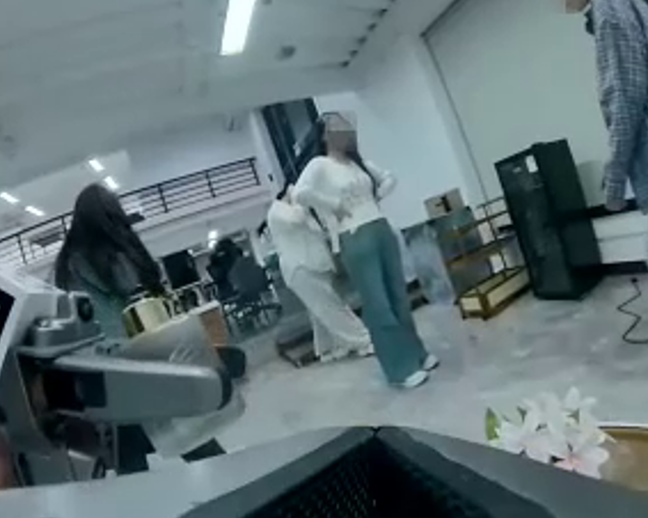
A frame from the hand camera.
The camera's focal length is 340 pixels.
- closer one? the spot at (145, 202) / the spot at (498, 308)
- The spot at (498, 308).
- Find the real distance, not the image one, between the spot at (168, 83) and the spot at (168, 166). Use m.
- 1.59 metres.
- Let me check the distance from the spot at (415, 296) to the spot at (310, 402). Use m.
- 1.73 metres.
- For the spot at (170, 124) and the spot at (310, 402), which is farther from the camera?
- The spot at (170, 124).
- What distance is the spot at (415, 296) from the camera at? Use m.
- 3.44 metres.
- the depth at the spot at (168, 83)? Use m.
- 3.13 metres.
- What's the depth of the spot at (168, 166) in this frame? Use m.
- 4.55 metres.
